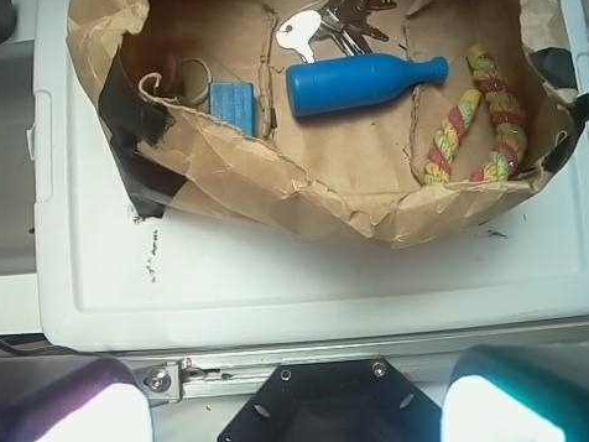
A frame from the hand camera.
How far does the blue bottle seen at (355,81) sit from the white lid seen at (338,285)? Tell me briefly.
It's about 5.3in.
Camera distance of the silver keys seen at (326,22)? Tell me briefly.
Its depth is about 11.5in.
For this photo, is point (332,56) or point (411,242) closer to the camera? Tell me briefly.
Point (411,242) is closest.
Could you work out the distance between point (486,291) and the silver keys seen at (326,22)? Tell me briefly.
Somewhere around 8.5in.
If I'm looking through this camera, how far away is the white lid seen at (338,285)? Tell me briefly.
It's roughly 10.8in from the lens.
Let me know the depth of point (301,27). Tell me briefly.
The camera is 11.5in from point (301,27).
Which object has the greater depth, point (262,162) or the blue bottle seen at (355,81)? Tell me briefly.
The blue bottle seen at (355,81).
